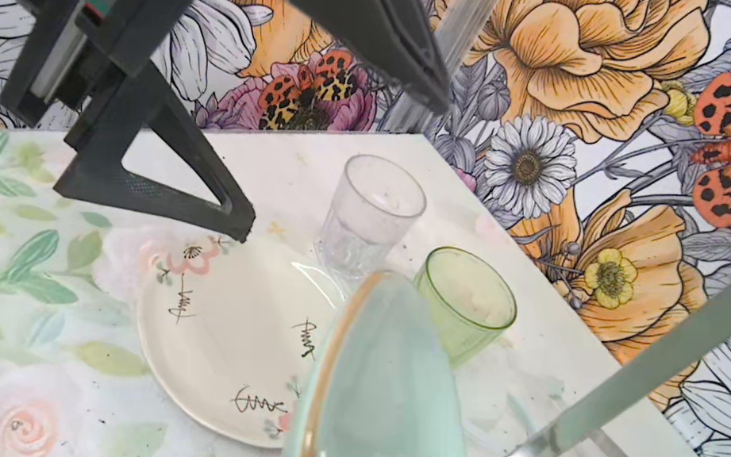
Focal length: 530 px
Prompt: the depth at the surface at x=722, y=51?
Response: around 0.619 m

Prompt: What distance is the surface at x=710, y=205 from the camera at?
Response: around 0.625 m

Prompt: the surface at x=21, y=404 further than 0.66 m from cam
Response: no

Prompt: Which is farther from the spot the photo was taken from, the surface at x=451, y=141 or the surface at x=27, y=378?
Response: the surface at x=451, y=141

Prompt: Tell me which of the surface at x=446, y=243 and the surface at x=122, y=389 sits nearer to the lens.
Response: the surface at x=122, y=389

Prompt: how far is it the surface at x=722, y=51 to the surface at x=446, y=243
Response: around 0.305 m

